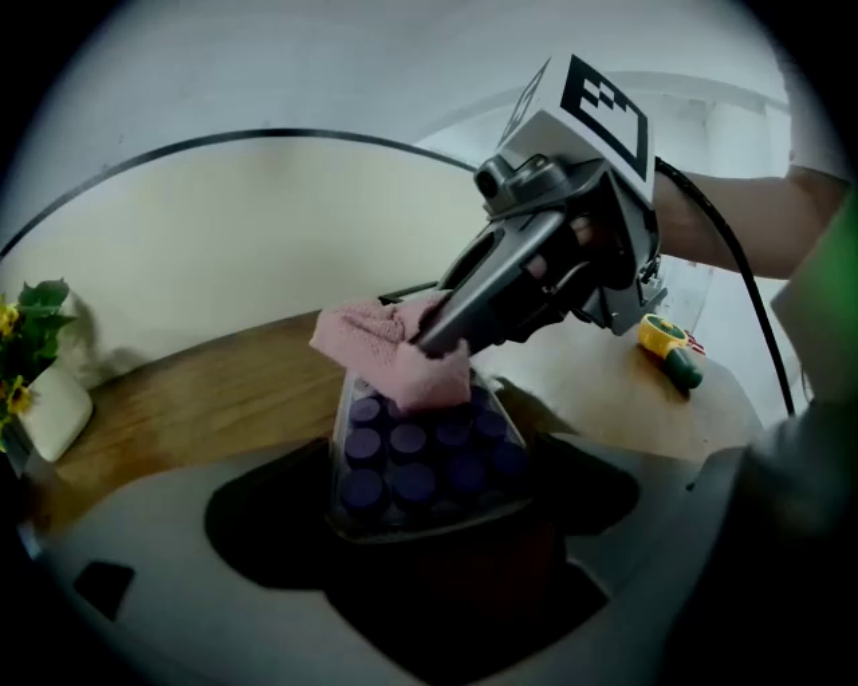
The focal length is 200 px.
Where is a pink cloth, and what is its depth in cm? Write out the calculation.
Pixel: (365, 334)
Opposite edges: (385, 306), (393, 398)
Apparent size = √((393 - 385)² + (398 - 306)²) = 92 px
Physical size ≈ 5.0 cm
Distance = focal length × physical size / apparent size = 200 × 5.0 / 92 = 10.9 cm
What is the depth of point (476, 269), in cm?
9.9
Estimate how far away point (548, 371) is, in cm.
17.4
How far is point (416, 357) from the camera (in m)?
0.098
